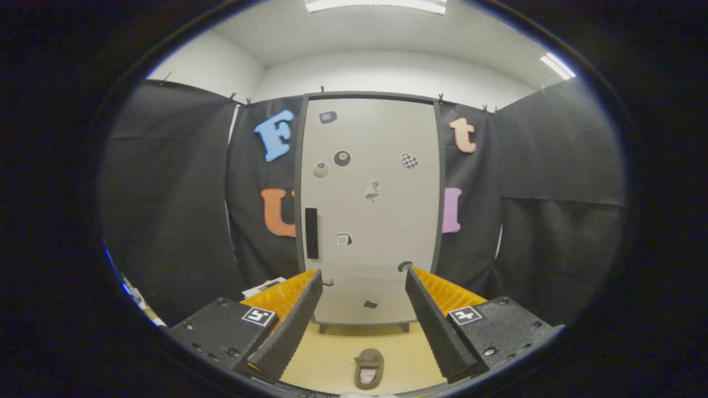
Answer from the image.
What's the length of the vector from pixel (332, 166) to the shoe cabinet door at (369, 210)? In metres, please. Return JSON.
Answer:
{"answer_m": 0.156}
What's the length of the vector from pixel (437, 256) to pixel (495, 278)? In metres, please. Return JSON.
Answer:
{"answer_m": 0.927}
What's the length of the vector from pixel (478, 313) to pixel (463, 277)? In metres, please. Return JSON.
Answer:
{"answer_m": 1.203}
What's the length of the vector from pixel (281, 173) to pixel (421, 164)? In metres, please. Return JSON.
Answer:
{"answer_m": 0.813}
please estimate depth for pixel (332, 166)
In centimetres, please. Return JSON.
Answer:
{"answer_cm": 44.0}
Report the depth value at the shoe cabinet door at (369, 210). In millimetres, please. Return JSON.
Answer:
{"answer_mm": 450}
